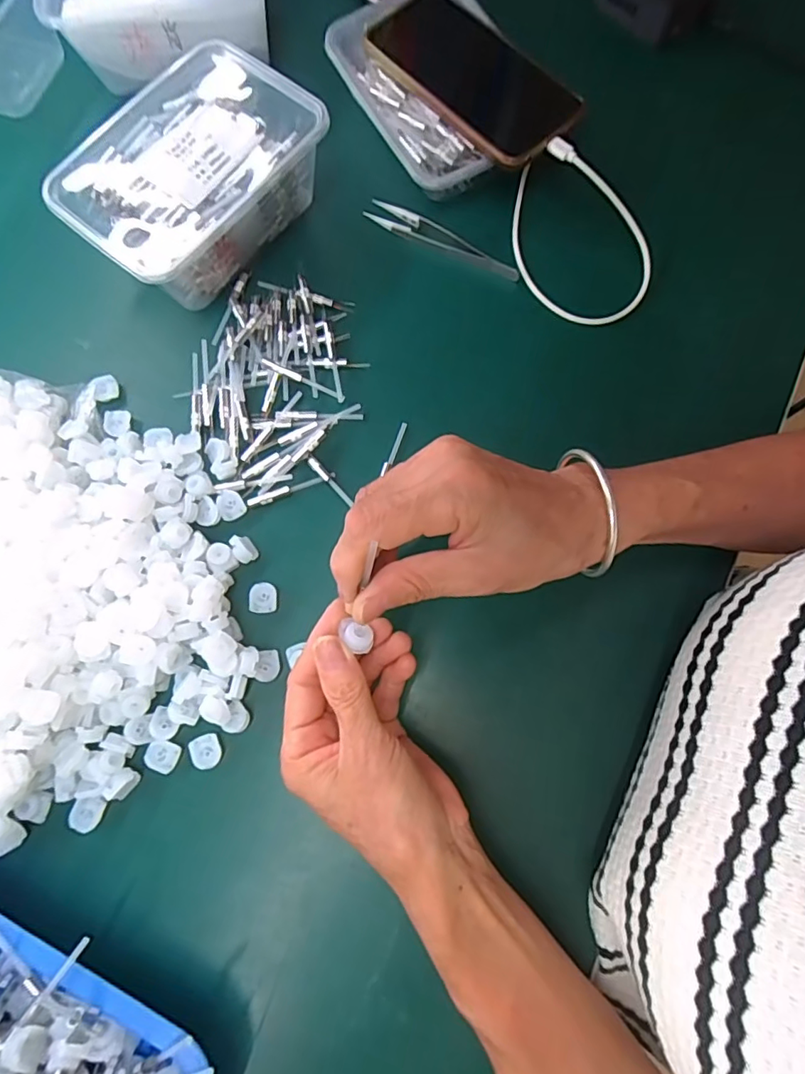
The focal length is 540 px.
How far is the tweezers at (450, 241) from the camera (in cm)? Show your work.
Edge pixels: (364, 210), (518, 276)
True size across the line of sight ≈ 12.4 cm
Size in the image = √((518 − 364)² + (276 − 210)²) = 168 px
Distance from the camera = focal length × true size ÷ size in the image = 540 × 12.4 ÷ 168 = 39.9 cm
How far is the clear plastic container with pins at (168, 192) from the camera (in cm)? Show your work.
Edge pixels: (110, 260), (293, 81)
True size across the line of sight ≈ 17.9 cm
Size in the image = √((293 − 110)² + (260 − 81)²) = 256 px
Distance from the camera = focal length × true size ÷ size in the image = 540 × 17.9 ÷ 256 = 37.8 cm
